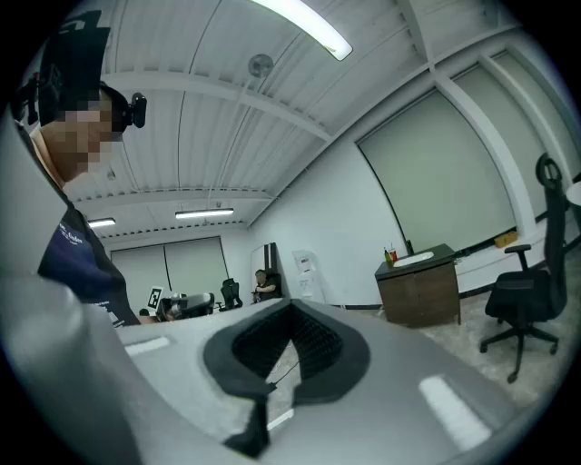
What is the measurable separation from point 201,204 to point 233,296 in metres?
2.303

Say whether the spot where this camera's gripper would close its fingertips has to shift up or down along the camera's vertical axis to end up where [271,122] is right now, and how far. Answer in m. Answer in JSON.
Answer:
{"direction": "up", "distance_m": 1.477}

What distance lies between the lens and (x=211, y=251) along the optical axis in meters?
3.861

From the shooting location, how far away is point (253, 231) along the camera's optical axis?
177.95 inches

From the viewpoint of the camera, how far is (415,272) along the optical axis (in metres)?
0.975

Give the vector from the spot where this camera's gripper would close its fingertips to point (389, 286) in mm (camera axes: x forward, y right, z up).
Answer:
(1039, 1008, -517)

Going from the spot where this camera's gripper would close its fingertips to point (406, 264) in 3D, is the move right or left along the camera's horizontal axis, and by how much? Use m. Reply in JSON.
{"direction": "right", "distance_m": 1.157}

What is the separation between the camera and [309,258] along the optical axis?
8.679 feet

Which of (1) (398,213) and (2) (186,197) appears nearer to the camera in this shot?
(1) (398,213)

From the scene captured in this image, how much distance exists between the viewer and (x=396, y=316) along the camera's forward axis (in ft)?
3.579

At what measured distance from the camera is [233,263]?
4062 mm

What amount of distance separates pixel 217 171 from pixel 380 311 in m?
3.364

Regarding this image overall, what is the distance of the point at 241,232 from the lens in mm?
4525

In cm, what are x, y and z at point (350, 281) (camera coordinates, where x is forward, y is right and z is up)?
(203.8, 97.5, -82.7)

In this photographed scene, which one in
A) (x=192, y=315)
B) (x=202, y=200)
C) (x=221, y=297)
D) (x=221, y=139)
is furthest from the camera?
(x=221, y=297)

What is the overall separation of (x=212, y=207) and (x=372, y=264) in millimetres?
3473

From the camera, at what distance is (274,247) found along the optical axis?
3540 millimetres

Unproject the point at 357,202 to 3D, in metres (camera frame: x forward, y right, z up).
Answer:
(1.864, 0.971, 0.398)

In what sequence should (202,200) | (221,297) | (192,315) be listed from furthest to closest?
(221,297), (202,200), (192,315)

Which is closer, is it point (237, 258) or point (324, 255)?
point (324, 255)

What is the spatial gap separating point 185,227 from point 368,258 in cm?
463.6

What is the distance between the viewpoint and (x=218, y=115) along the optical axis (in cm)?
117.4

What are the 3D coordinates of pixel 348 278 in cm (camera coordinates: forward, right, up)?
(207.5, 94.0, -79.0)

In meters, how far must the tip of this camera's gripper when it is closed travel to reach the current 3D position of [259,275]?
2.443

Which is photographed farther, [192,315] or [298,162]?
[298,162]

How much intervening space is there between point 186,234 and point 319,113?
172.33 inches

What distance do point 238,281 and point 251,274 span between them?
485 mm
